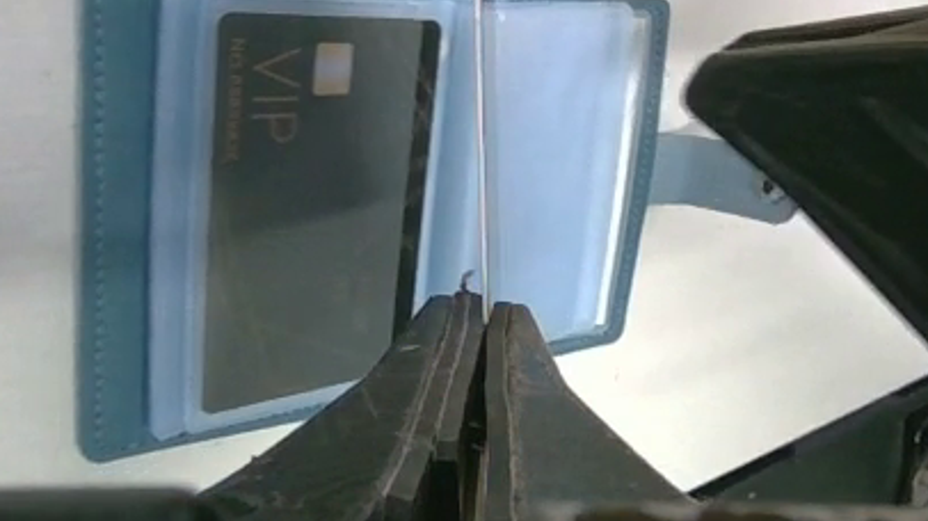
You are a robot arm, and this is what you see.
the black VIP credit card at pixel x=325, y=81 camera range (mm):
212
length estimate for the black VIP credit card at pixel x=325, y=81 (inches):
3.3
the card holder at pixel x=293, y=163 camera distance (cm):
21.1
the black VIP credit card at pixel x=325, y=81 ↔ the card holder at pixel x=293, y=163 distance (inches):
0.7
